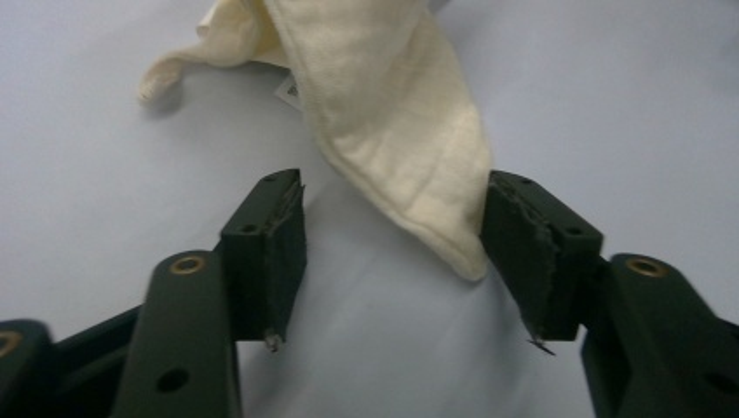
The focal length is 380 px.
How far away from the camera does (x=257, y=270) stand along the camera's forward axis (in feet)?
0.217

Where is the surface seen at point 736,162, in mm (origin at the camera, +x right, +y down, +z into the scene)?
(122, -15, 124)

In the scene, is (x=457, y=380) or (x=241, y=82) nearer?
(x=457, y=380)

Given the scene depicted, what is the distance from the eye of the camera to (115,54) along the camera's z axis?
132mm

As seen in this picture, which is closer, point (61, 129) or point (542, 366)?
point (542, 366)

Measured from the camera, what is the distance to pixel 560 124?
0.417ft

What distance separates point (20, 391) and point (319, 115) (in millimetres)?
60

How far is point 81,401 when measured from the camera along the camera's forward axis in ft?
0.178

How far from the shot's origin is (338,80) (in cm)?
7.5

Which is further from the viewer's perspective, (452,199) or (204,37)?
(204,37)

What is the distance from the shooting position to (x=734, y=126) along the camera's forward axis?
0.426 feet

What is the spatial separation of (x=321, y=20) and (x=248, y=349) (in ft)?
0.252

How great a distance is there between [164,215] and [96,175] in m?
0.026

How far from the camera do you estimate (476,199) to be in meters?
0.094

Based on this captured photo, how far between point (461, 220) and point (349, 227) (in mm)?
32

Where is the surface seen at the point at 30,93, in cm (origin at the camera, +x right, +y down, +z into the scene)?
(-11.1, -3.8, 12.3)

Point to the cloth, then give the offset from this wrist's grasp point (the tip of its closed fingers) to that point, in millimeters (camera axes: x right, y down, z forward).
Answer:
(384, 122), offset (-7, -27, -21)

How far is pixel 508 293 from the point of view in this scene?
0.102 m
